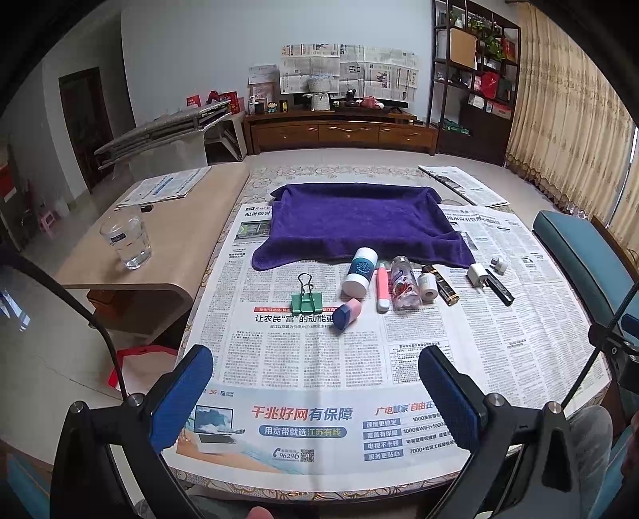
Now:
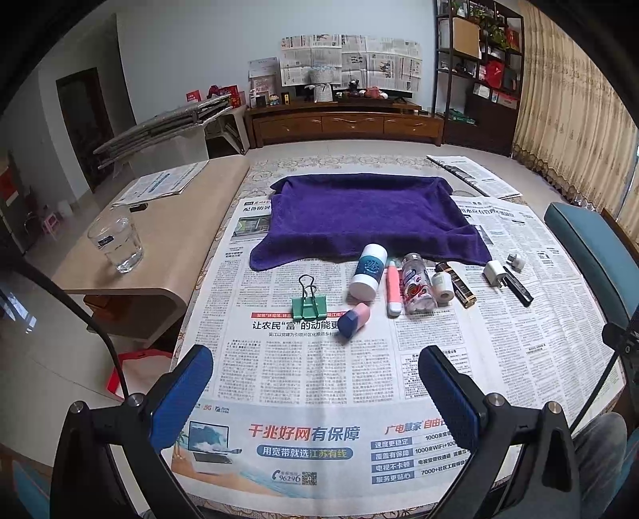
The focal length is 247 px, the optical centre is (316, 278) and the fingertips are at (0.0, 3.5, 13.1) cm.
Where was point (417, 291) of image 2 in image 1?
[404, 289]
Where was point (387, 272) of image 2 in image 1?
[377, 273]
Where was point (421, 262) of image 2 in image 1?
[408, 264]
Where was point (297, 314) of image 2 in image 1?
[296, 308]
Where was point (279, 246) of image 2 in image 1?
[279, 248]
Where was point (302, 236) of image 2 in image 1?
[299, 240]
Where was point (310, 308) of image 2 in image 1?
[308, 303]
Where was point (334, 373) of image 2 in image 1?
[329, 361]
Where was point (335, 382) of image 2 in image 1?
[330, 368]
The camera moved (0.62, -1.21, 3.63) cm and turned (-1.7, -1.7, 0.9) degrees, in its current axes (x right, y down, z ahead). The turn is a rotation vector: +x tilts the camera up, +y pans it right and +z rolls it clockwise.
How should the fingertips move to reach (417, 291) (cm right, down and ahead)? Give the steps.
In image 1: (404, 289)
Lens distortion: small
Without the rotation = (404, 289) rotated by (1.7, 1.7, -0.9) degrees = (412, 280)
Parallax in y = 280 - 291 = -11 px
Pixels from centre = 280 - 278 = 2 px
Depth = (focal length × move down - pixels from centre × move ahead) / parallax = (247 × (-1.21) - 2 × 3.63) / (-11) = (-298.87 - 7.26) / (-11) = -306.13 / (-11) = 27.8 cm
Right of the camera ≈ 12.2 cm
Down from the camera ≈ 1.6 cm
From the fingertips = (right, down, depth) - fingertips = (12.2, 1.6, 27.8) - (0.0, 3.5, 13.1) = (12.2, -1.9, 14.7) cm
Would the fingertips close on that exact spot? no
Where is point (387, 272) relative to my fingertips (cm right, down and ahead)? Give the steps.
In image 1: (377, 273)
Lens distortion: small
Without the rotation = (377, 273) rotated by (1.7, 1.7, -0.9) degrees = (385, 265)
Parallax in y = 265 - 272 = -7 px, too small to triangulate
Estimated depth ≈ 33.0 cm
Right of the camera ≈ 9.9 cm
Down from the camera ≈ -0.8 cm
From the fingertips = (right, down, depth) - fingertips = (9.9, -0.8, 33.0) - (0.0, 3.5, 13.1) = (9.9, -4.3, 19.9) cm
Would the fingertips close on that exact spot? no
